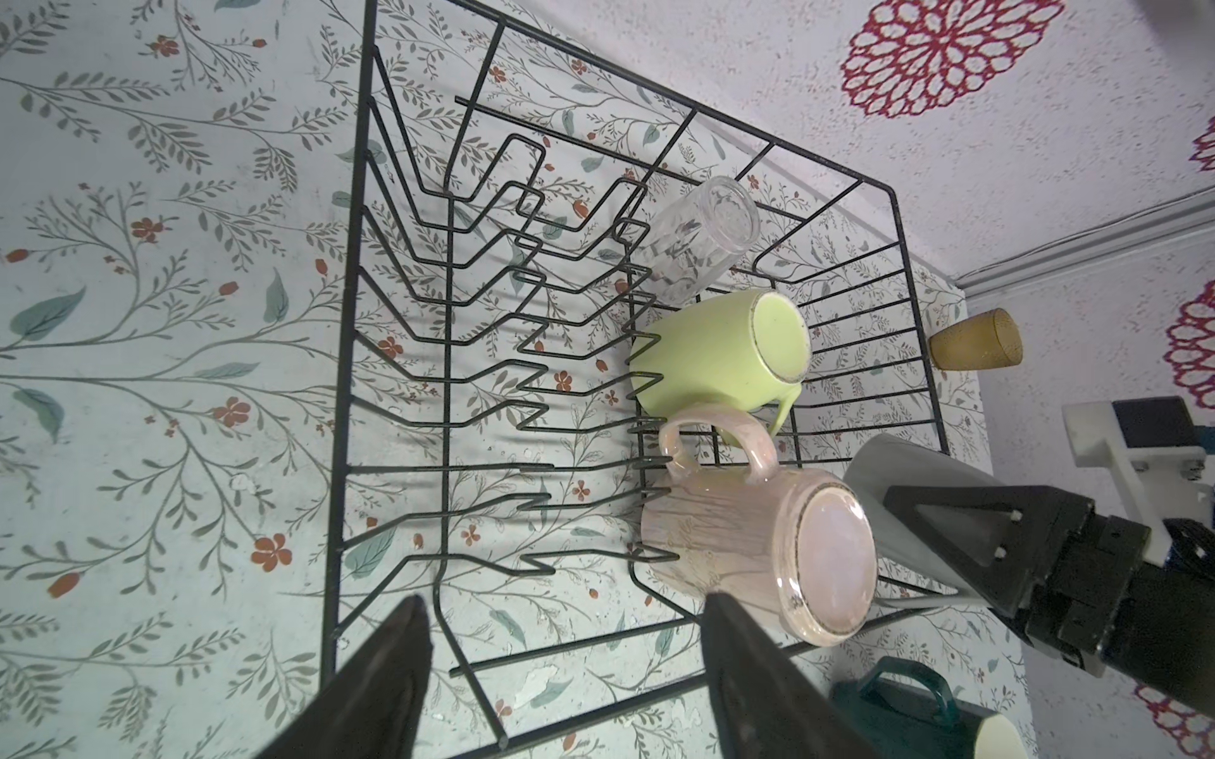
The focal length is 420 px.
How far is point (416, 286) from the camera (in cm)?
30.0
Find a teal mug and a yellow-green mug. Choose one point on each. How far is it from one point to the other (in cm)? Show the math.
Teal mug: pixel (913, 723), depth ~ 32.8 cm
Yellow-green mug: pixel (731, 351), depth ~ 26.2 cm
Difference in the image plane ~ 31.2 cm
Depth difference = 32.8 - 26.2 = 6.6 cm
Straight-line distance = sqrt(difference in the image plane**2 + depth difference**2) = sqrt(31.2**2 + 6.6**2) = 31.9 cm
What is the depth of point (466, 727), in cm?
25.9
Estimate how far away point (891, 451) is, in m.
0.31
